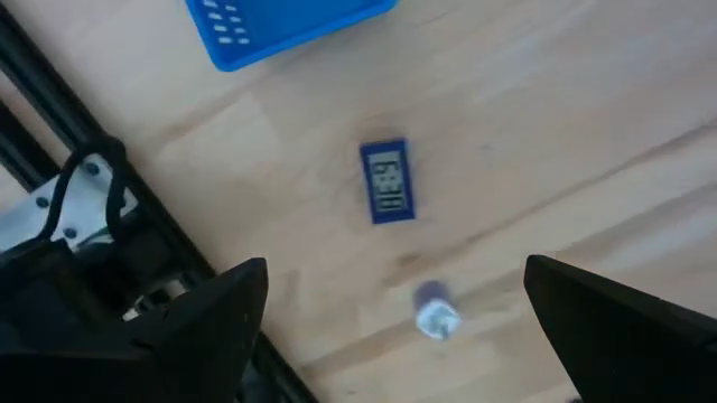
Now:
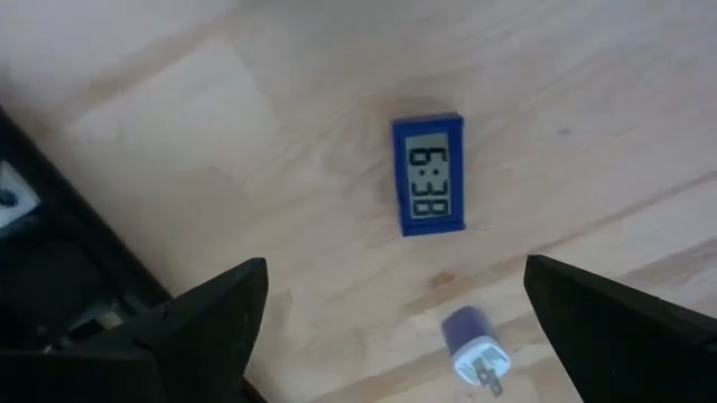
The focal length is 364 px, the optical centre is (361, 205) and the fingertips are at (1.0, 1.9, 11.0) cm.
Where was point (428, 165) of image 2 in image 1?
[386, 173]
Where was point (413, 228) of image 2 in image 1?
[380, 218]
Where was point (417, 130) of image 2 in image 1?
[376, 150]
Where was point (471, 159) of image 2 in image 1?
[418, 169]
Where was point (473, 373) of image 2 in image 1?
[431, 327]
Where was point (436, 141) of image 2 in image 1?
[390, 157]
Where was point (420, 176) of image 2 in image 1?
[382, 181]
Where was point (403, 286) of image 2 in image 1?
[379, 264]
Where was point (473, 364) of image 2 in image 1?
[431, 320]
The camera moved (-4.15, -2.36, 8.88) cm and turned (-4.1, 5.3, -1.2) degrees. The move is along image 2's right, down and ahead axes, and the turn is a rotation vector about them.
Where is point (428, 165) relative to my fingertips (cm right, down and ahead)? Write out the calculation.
In image 1: (386, 173)
Lens distortion: small
Without the rotation = (386, 173) rotated by (4.1, -5.3, 1.2) degrees = (353, 147)
Shift in x = 353 - 428 = -75 px
Pixels from centre = 353 - 361 = -8 px
Depth = (focal length * move right - pixels from centre * move ahead) / shift = (364 * (-4.15) - (-8) * 8.88) / (-75) = (-1510.6 - (-71.04)) / (-75) = -1439.56 / (-75) = 19.2 cm
Right of the camera = (x - centre x) * depth / focal length = (428 - 361) * 19.2 / 364 = 3.5 cm
Down from the camera = (y - centre y) * depth / focal length = (165 - 205) * 19.2 / 364 = -2.1 cm
Offset = (right, down, depth) - fingertips = (3.5, -2.1, 19.2) - (1.0, 1.9, 11.0) = (2.5, -4.0, 8.2) cm
Between the fingers? no
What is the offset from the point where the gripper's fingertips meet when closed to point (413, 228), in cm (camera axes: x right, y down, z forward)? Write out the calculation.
In image 1: (380, 218)
Lens distortion: small
Without the rotation = (380, 218) rotated by (4.1, -5.3, 1.2) degrees = (346, 192)
Shift in x = 346 - 413 = -67 px
Pixels from centre = 346 - 361 = -15 px
Depth = (focal length * move right - pixels from centre * move ahead) / shift = (364 * (-4.15) - (-15) * 8.88) / (-67) = (-1510.6 - (-133.2)) / (-67) = -1377.4 / (-67) = 20.6 cm
Right of the camera = (x - centre x) * depth / focal length = (413 - 361) * 20.6 / 364 = 2.9 cm
Down from the camera = (y - centre y) * depth / focal length = (228 - 205) * 20.6 / 364 = 1.3 cm
Offset = (right, down, depth) - fingertips = (2.9, 1.3, 20.6) - (1.0, 1.9, 11.0) = (1.9, -0.6, 9.6) cm
Between the fingers? no
